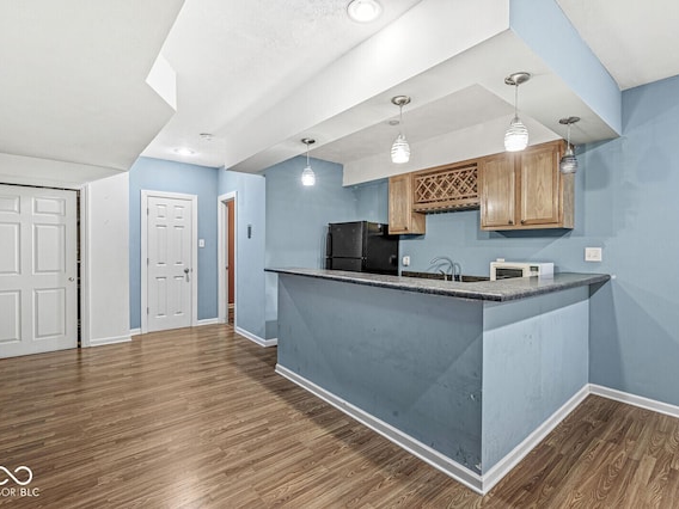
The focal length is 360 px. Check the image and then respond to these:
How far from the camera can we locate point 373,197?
5.18 metres

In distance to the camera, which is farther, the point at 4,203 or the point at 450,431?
the point at 4,203

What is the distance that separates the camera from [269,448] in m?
2.28

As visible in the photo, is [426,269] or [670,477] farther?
[426,269]

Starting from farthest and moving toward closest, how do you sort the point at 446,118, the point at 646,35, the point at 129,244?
1. the point at 129,244
2. the point at 446,118
3. the point at 646,35

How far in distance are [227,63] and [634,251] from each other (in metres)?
3.47

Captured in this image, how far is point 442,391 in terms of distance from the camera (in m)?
2.06

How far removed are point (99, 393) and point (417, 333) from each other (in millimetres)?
2845

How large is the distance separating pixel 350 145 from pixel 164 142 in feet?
7.93

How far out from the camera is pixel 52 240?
451 cm

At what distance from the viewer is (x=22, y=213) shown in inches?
170

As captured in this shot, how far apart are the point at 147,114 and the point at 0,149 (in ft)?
7.82

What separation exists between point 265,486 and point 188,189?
16.1 ft

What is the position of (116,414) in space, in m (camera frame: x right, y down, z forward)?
(-1.70, 1.22, 2.80)

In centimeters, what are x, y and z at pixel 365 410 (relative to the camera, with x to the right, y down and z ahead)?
(19, 113, 258)

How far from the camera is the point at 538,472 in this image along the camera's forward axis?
6.53 ft

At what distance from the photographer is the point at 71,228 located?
4.62 m

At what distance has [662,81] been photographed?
2.63 meters

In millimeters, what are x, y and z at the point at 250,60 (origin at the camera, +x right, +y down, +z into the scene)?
(-634, -1397, 2592)

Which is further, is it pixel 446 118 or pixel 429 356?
pixel 446 118

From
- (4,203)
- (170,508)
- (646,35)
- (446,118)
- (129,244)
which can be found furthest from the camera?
(129,244)

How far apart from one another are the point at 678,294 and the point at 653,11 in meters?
1.96

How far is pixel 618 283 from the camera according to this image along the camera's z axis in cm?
289
